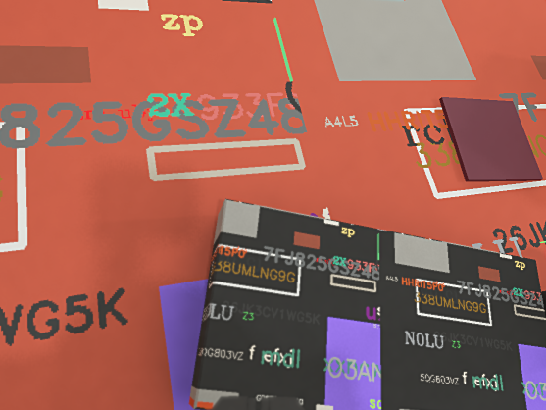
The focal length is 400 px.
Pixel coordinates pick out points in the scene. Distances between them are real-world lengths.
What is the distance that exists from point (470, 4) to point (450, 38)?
0.148ft

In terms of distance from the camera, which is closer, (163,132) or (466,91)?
(163,132)

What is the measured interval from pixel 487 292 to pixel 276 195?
105 millimetres

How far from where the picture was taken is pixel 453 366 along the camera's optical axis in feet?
0.532

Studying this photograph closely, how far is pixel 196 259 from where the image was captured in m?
0.169

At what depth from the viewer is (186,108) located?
19.5cm

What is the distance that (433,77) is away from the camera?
25.3cm

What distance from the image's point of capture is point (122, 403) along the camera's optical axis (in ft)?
0.468

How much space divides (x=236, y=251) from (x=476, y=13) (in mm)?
262

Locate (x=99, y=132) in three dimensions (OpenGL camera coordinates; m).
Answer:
(-0.079, 0.033, -0.177)

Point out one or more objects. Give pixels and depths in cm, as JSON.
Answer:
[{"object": "tile", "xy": [489, 140], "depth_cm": 24.2}, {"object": "box", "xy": [374, 327], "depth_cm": 15.9}]

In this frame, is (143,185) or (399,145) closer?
(143,185)

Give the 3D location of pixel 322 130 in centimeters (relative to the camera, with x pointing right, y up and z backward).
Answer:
(2.6, 4.0, -21.3)

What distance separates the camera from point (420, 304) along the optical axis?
6.62 inches

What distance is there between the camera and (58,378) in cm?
14.0

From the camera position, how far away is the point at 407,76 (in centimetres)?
24.7

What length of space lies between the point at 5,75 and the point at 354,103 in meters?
0.174

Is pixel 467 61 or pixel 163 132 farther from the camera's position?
pixel 467 61
